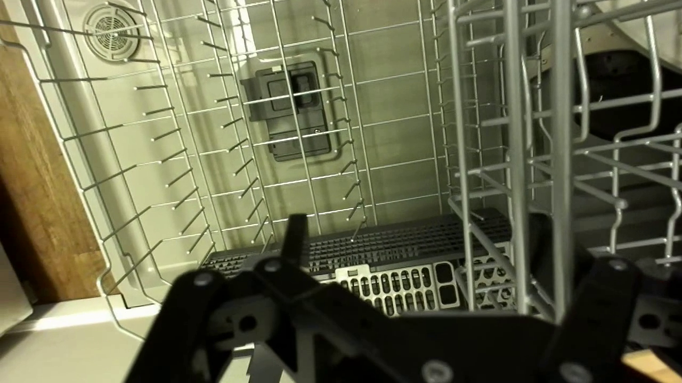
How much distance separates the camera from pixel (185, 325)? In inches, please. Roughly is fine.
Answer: Somewhere near 4 in.
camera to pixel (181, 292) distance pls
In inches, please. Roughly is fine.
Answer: 4 in.
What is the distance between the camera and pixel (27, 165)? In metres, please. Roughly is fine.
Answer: Close to 0.82 m.
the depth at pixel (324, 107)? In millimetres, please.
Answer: Roughly 586 mm from the viewpoint.
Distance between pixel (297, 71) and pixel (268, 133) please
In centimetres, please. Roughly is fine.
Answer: I'd say 11 cm.
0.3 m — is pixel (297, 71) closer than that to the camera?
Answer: nope
